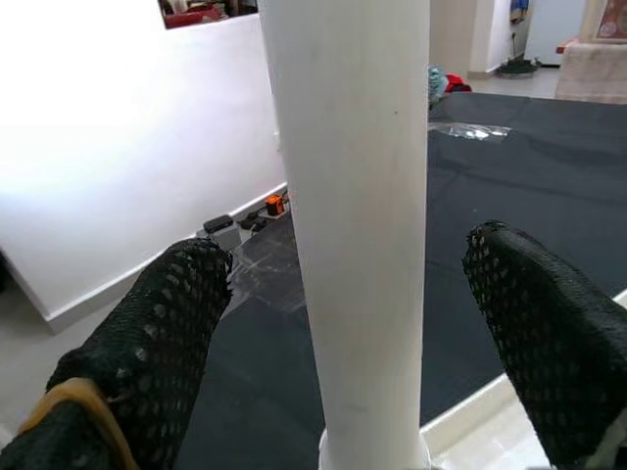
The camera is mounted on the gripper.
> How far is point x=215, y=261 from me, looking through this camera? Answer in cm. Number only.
8.9
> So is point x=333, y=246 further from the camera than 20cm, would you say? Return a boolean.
false
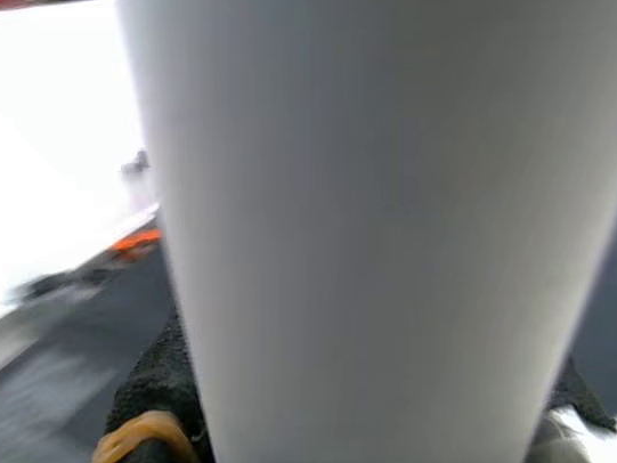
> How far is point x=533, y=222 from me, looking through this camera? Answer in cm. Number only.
4.5
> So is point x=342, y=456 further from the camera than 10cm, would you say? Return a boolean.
false
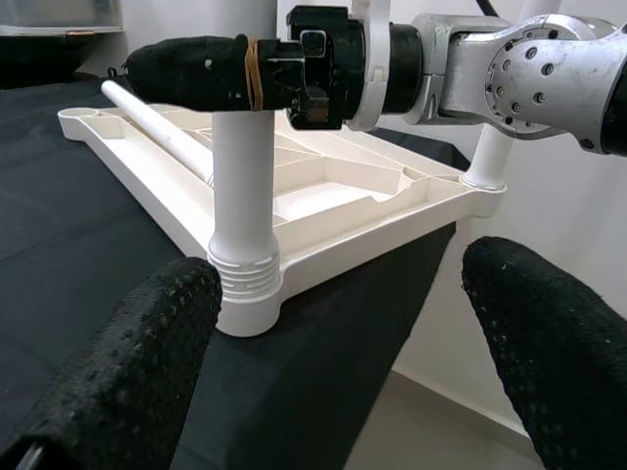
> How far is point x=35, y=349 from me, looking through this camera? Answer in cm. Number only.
25.0
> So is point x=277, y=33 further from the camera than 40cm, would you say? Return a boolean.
false
